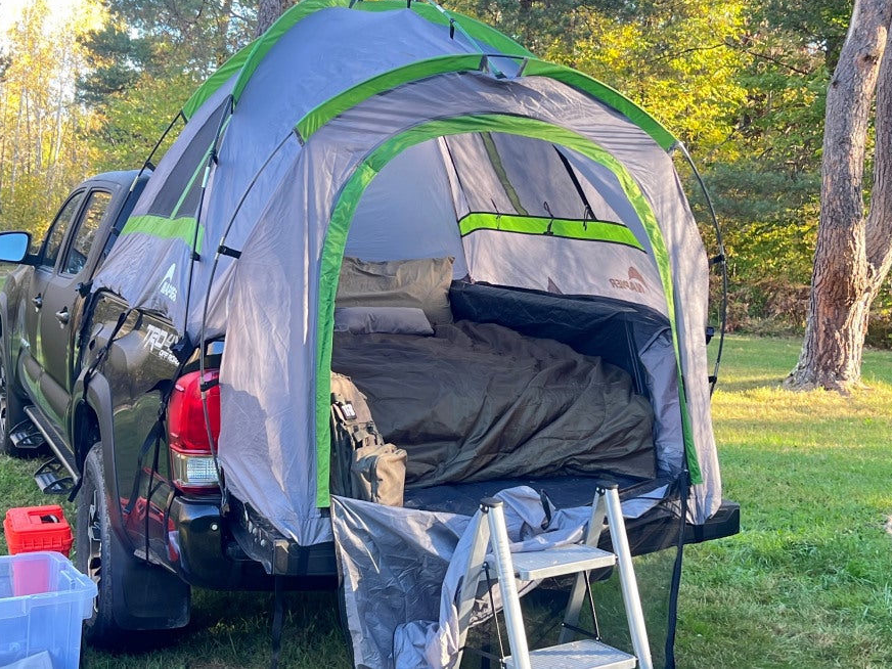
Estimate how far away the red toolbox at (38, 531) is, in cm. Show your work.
Edge pixels: (3, 531), (71, 531)
Actual size ≈ 27.0 cm
Size in the image = 71 − 3 = 68 px
Focal length ≈ 970 px
Depth = focal length × actual size / size in the image = 970 × 27.0 / 68 = 385.1 cm
